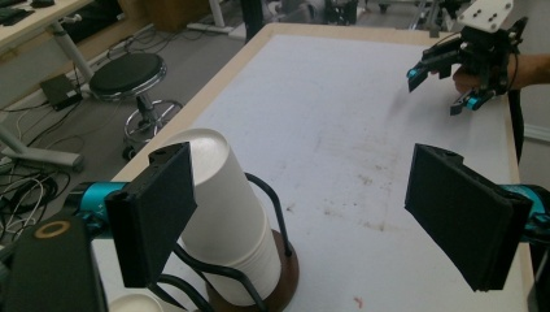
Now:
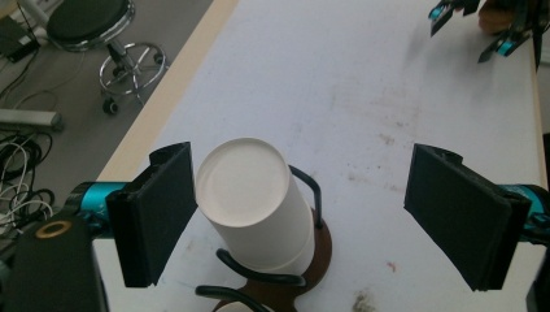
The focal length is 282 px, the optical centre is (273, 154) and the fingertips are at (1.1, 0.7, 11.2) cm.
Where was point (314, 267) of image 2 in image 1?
[278, 295]
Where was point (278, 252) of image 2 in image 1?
[229, 247]
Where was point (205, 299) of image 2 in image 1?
out of view
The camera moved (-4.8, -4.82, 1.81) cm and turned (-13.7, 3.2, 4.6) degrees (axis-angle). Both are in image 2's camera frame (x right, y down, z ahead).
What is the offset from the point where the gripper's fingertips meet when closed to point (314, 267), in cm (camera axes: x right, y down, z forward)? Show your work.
In image 1: (278, 295)
Lens distortion: small
Without the rotation = (278, 295) rotated by (13.7, -3.2, -4.6) degrees = (270, 218)
Disparity in y = 218 - 267 = -49 px
Pixels from centre = 218 - 154 = 64 px
Depth = (focal length × move down - pixels from centre × move ahead) / disparity = (282 × (-4.82) - 64 × 1.81) / (-49) = (-1359.24 - 115.84) / (-49) = -1475.08 / (-49) = 30.1 cm
Right of the camera = (x - centre x) × depth / focal length = (314 - 273) × 30.1 / 282 = 4.4 cm
Down from the camera = (y - centre y) × depth / focal length = (267 - 154) × 30.1 / 282 = 12.1 cm
From the fingertips = (right, down, depth) - fingertips = (4.4, 12.1, 30.1) - (1.1, 0.7, 11.2) = (3.3, 11.4, 18.9) cm
Between the fingers? no
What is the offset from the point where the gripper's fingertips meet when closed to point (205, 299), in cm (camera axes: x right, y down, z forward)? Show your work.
In image 1: out of view, so can't triangulate
Depth by eye ≈ 30.8 cm
Right of the camera = (x - centre x) × depth / focal length = (205 - 273) × 30.8 / 282 = -7.4 cm
Down from the camera = (y - centre y) × depth / focal length = (299 - 154) × 30.8 / 282 = 15.8 cm
From the fingertips = (right, down, depth) - fingertips = (-7.4, 15.8, 30.8) - (1.1, 0.7, 11.2) = (-8.5, 15.1, 19.6) cm
Between the fingers? no
